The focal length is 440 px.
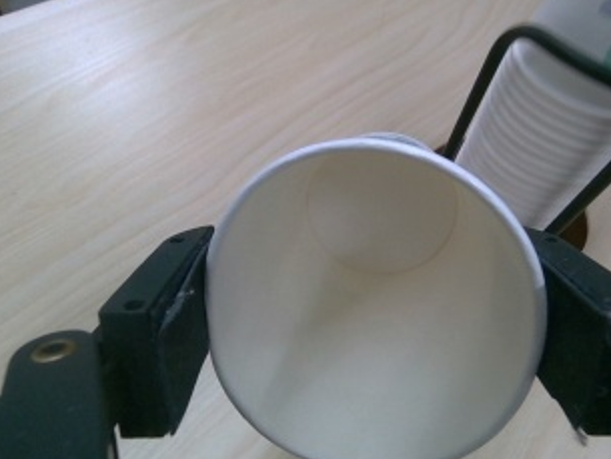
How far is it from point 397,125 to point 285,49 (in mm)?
114

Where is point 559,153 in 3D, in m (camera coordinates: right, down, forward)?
(0.111, -0.033, 0.186)

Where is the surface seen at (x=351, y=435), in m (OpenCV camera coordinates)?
(0.010, 0.043, 0.090)

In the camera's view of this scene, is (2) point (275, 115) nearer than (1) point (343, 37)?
Yes

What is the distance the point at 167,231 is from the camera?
24.7 centimetres

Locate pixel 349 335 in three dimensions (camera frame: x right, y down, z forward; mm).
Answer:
(12, 28, 113)

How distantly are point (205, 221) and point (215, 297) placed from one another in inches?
6.75

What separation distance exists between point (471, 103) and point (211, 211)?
0.501ft

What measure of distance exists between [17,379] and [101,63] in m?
0.316

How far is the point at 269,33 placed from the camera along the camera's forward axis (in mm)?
358

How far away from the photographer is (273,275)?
11.1 centimetres

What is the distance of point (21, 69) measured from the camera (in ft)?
1.015

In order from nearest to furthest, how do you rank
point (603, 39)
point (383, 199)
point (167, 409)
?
1. point (167, 409)
2. point (383, 199)
3. point (603, 39)

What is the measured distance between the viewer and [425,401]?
92mm

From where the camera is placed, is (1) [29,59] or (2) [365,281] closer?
(2) [365,281]

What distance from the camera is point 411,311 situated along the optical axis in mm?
119

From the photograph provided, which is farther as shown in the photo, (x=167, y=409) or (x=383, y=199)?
(x=383, y=199)

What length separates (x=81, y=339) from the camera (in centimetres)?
6.9

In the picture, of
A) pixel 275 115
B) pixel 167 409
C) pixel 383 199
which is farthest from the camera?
pixel 275 115

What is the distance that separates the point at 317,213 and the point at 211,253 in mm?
57

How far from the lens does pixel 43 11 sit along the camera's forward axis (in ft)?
1.140

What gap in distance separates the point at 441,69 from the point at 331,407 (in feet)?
1.072

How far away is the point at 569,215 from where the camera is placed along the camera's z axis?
0.649 ft
